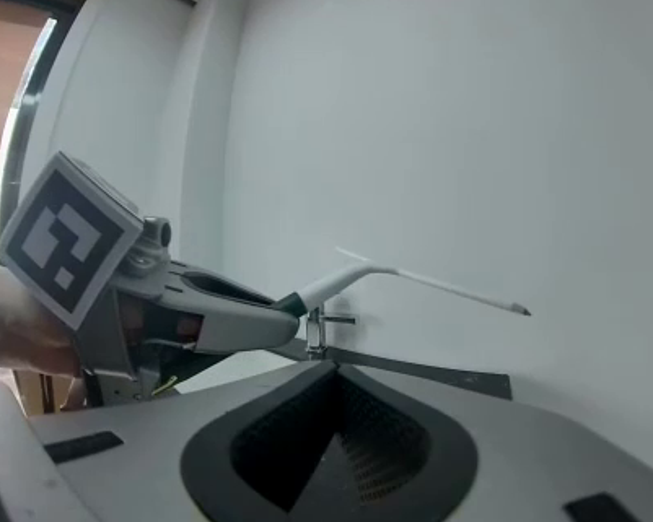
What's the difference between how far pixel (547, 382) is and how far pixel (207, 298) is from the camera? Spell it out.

Twenty-five centimetres.

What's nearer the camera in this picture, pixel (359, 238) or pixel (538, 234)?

Pixel (538, 234).

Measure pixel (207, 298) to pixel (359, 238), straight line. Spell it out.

Fifty-four centimetres.

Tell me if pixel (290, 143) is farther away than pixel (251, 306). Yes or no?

Yes.

